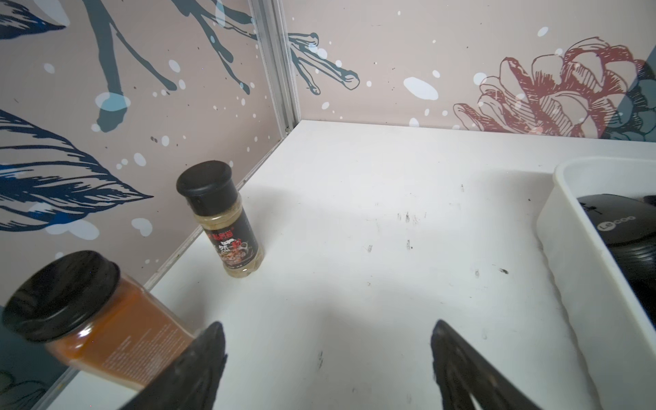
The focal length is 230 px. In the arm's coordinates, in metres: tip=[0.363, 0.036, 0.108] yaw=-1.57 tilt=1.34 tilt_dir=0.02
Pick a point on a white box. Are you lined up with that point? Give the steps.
White box: pixel (568, 248)
Spot straight below the gripper: (339, 395)
Gap right in the picture ≈ 0.175 m
Gap up in the picture ≈ 0.069 m
Picture right, in the arm's axes = (cos(yaw), sin(yaw)) = (cos(-1.57), sin(-1.57)) = (0.001, -1.000)
Picture up, in the arm's axes = (-sin(yaw), cos(yaw)) = (1.000, 0.001)
Move = gap right × picture right + gap up × picture up = 0.175 × (0.001, -1.000) + 0.069 × (1.000, 0.001) = (0.069, -0.175) m
Target = tip + move = (0.363, 0.036) + (0.069, -0.175) = (0.432, -0.139) m
Distance to move = √(0.069² + (-0.175)²) = 0.188 m
Lined up (within 0.02 m)? 0.188 ≥ 0.02, so no
